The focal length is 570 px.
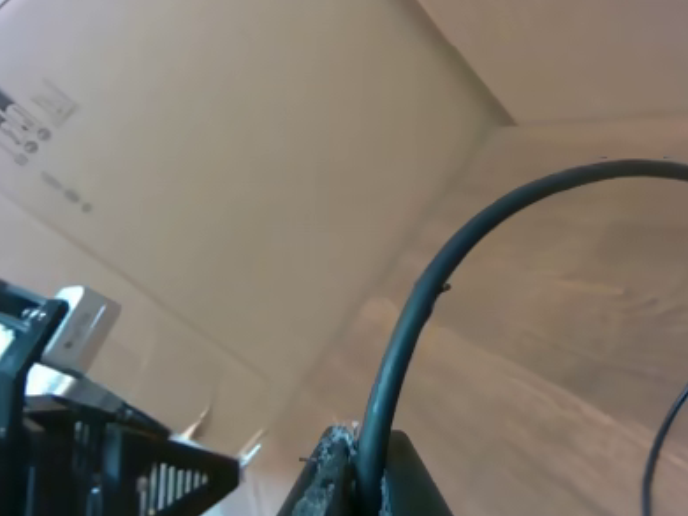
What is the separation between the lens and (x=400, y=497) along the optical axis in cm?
6.9

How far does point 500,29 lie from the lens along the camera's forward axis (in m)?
0.80

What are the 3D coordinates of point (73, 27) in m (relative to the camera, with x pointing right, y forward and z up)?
(-0.368, 0.790, 0.315)

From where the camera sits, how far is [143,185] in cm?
85.4

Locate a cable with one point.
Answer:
(611, 168)

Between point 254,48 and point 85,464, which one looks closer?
point 85,464

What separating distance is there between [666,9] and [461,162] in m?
0.49

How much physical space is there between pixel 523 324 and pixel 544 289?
51 mm

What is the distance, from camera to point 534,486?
0.52m

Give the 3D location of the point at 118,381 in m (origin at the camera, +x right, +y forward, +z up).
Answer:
(-0.341, 0.890, -0.187)

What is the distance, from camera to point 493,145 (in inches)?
39.53

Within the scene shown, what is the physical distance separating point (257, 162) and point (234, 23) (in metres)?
0.21

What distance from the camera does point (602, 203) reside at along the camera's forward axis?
68.5cm

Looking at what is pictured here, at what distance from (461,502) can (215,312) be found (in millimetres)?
505

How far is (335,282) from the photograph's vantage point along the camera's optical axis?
0.99 m

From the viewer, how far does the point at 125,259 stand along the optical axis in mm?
863

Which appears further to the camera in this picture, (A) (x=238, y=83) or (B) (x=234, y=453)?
(B) (x=234, y=453)

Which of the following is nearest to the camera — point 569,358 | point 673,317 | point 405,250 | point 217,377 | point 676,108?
point 673,317
